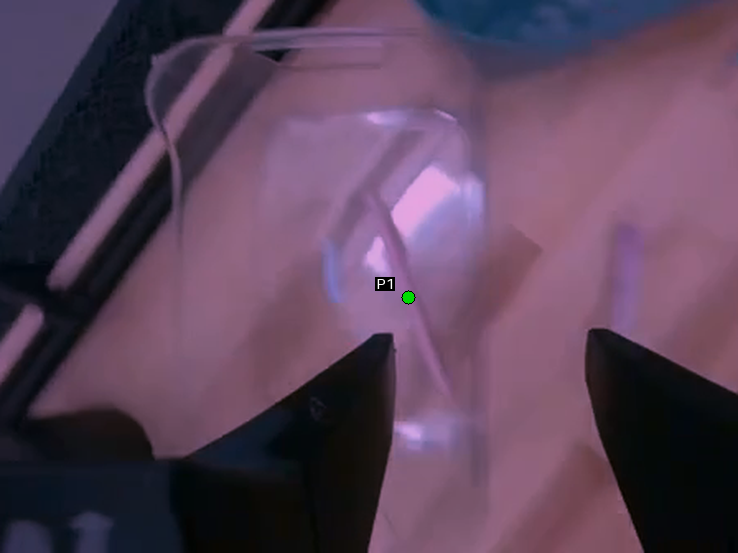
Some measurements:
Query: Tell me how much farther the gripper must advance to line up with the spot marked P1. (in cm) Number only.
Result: 23.5
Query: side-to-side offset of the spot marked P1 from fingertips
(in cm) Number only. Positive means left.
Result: 3.2
